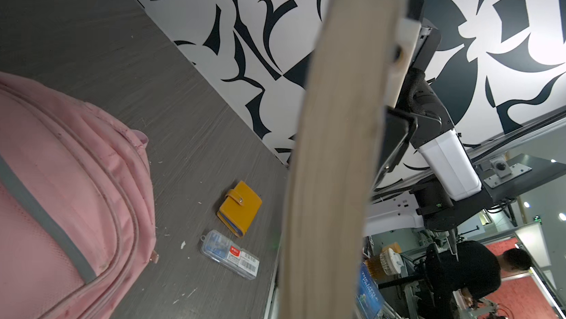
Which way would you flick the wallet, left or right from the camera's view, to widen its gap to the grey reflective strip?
right

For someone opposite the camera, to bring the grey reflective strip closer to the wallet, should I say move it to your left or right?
left

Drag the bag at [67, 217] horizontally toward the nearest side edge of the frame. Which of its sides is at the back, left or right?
right

